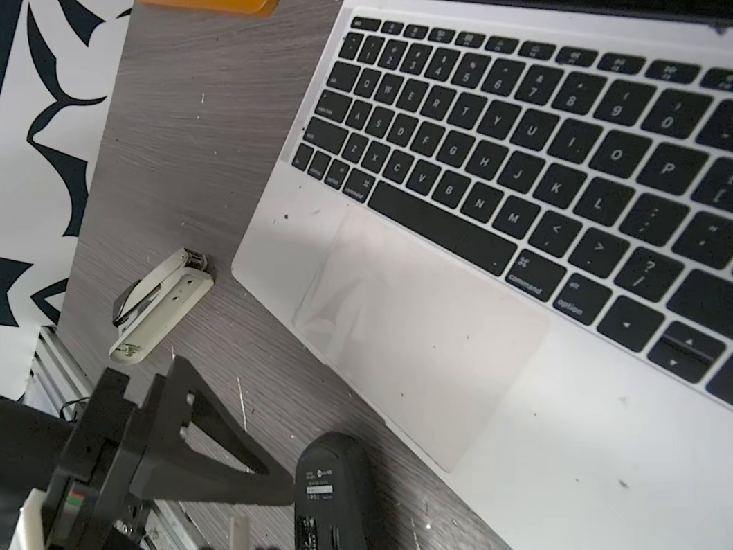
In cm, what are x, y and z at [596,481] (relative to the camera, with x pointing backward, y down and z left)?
(-21.6, 8.0, -9.0)

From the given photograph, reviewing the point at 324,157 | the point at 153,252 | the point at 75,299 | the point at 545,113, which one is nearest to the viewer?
the point at 545,113

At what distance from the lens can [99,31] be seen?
61.6 cm

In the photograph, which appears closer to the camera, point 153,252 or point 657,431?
point 657,431

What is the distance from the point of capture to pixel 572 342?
232 millimetres

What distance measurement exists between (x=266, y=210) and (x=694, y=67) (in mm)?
245

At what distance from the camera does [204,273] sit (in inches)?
15.25

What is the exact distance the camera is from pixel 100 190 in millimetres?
573

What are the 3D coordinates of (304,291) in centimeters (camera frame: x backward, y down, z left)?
(-32.5, 1.1, 4.6)

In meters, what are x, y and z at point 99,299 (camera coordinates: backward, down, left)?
(-0.527, 0.028, 0.338)

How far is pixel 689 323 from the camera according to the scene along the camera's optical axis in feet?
0.70

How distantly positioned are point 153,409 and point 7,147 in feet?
1.99

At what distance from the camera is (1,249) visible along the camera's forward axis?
57.2 cm

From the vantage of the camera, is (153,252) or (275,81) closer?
(275,81)

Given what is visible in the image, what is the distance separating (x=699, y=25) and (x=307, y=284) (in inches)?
8.55

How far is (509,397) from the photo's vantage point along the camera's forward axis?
9.49 inches

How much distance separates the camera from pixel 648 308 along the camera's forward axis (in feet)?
0.72

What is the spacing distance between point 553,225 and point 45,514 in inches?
9.84

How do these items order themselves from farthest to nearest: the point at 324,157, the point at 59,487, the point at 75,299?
the point at 75,299, the point at 324,157, the point at 59,487

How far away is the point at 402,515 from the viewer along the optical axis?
261 mm

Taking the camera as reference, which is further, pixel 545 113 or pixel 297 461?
pixel 297 461

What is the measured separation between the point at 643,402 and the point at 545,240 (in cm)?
7.5

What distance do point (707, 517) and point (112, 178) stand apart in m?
0.61
